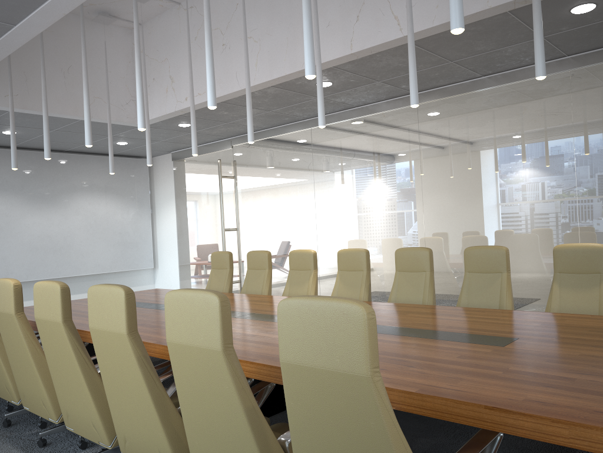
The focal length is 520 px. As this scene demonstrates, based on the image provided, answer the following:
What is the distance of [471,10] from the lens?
465cm

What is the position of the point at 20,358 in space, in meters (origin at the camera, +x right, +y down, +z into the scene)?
(-2.20, 1.04, 4.10)

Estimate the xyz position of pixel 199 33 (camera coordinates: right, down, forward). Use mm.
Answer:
(-1414, -2660, 7225)

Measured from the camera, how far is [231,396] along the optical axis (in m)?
2.35

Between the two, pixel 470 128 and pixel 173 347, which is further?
pixel 470 128

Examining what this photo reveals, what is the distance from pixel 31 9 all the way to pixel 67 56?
375 centimetres

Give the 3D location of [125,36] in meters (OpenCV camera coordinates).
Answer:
(-2.79, -3.00, 8.27)

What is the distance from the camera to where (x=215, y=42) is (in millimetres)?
7007

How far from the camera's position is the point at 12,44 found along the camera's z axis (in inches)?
188

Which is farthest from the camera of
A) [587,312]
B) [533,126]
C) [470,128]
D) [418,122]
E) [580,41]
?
[418,122]

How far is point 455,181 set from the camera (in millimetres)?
7095

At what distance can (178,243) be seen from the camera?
11.4 metres

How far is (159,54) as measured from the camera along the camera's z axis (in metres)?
7.87

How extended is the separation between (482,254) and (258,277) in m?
3.14

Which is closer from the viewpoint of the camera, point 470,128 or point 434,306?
point 434,306

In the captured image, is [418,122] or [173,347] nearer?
[173,347]

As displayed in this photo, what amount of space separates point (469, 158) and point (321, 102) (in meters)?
2.85

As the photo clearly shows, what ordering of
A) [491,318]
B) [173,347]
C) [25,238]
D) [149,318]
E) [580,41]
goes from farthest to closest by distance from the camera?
[25,238] → [580,41] → [149,318] → [491,318] → [173,347]

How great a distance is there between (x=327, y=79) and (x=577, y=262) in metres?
3.56

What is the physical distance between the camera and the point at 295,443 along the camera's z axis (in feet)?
7.06

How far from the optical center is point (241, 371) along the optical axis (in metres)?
2.37

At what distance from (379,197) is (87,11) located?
5074 mm

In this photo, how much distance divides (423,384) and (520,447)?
1.86 m
